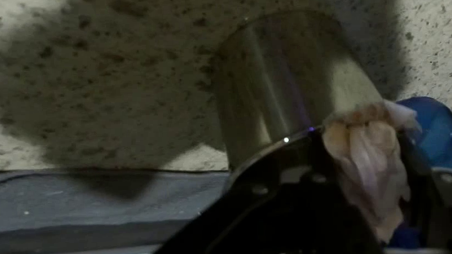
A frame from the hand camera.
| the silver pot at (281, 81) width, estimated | 7.6 cm |
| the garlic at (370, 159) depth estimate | 14.7 cm |
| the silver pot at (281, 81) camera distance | 18.3 cm |
